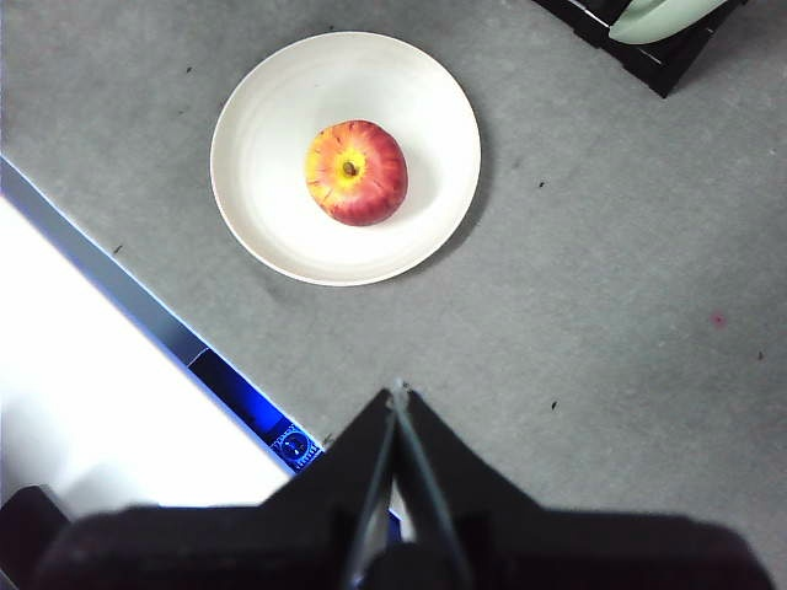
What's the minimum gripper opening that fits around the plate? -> About 20.0 cm.
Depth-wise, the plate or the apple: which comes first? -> The apple.
